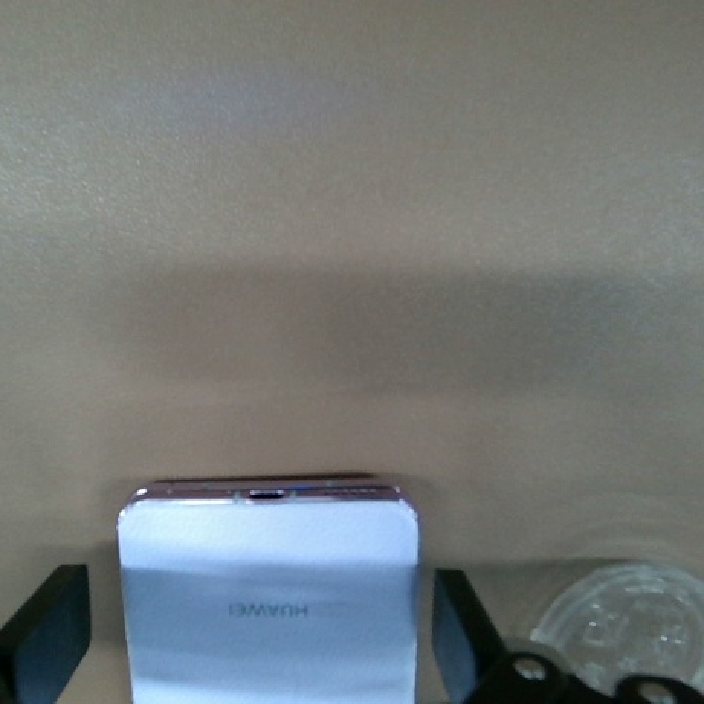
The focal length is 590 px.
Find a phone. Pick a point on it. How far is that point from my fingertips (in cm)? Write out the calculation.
Where the fingertips would meet: at (267, 584), depth ~ 16.4 cm
Phone: at (268, 603), depth ~ 14.9 cm
Forward = object depth - fingertip depth = 14.9 - 16.4 = -1.5 cm
Right of the fingertips ~ 0.1 cm
Down from the fingertips ~ 0.0 cm
Straight-line distance = sqrt(forward**2 + right**2 + down**2) = sqrt((-1.5)**2 + 0.1**2 + 0.0**2) = 1.5 cm
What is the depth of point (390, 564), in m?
0.149
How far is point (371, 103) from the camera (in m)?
0.141
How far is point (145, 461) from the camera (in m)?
0.157
